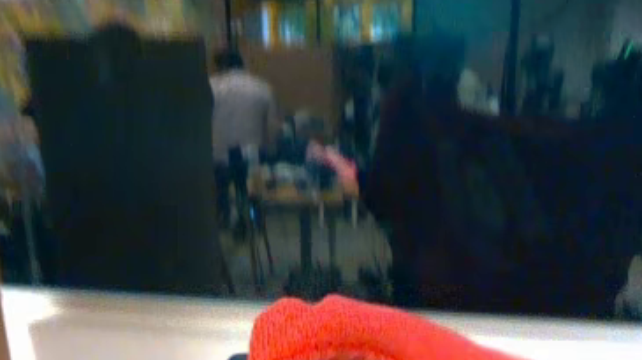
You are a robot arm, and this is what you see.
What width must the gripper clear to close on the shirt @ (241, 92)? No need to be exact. My estimate is 88 millimeters.
